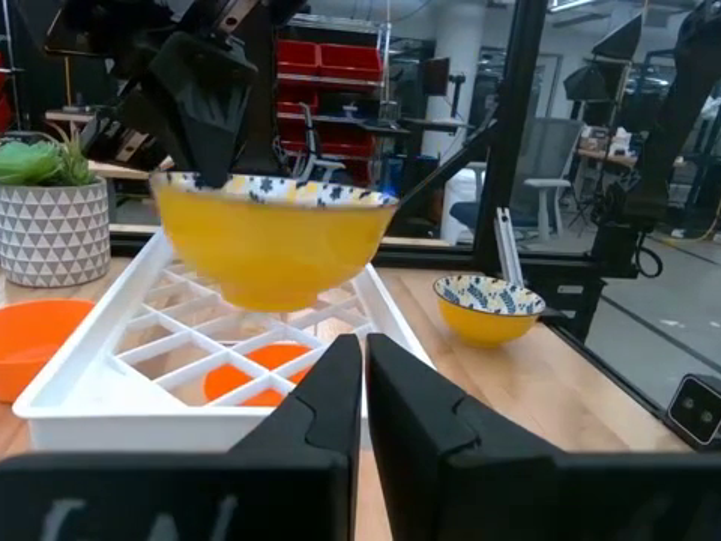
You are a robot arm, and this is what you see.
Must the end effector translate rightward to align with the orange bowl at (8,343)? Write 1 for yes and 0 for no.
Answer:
0
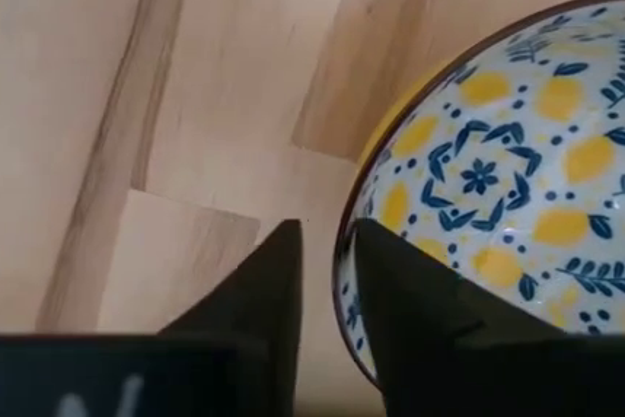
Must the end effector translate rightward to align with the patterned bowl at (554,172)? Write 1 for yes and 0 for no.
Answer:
1
